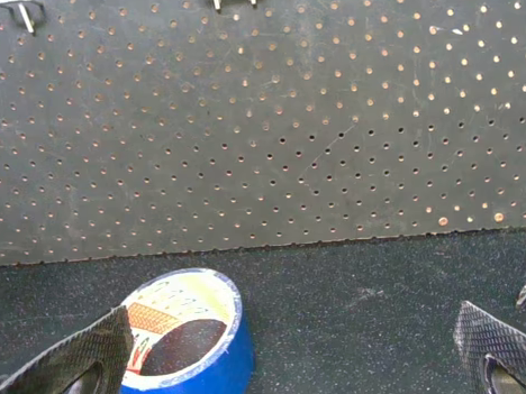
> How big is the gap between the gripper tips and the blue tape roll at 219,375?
13.4 centimeters
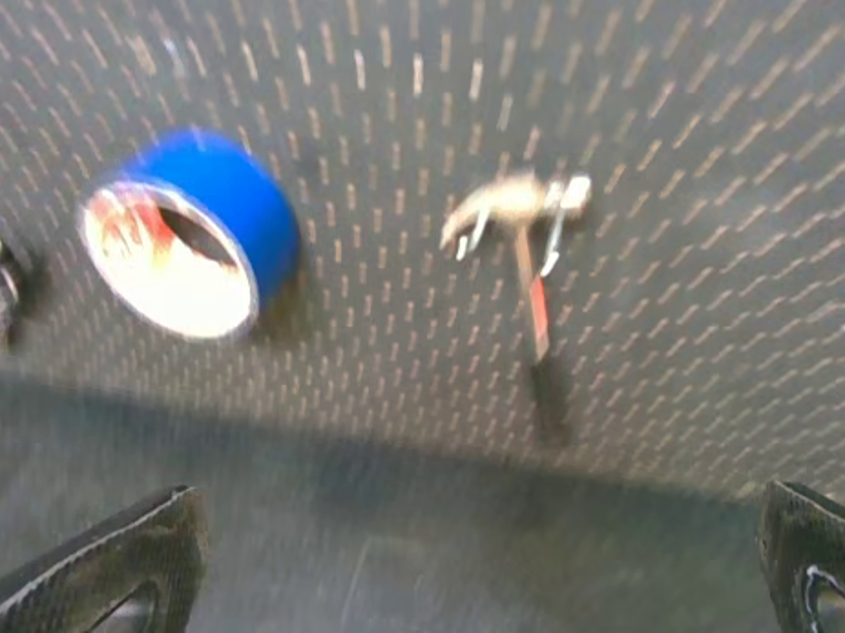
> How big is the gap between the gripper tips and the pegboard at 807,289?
24.3 centimeters
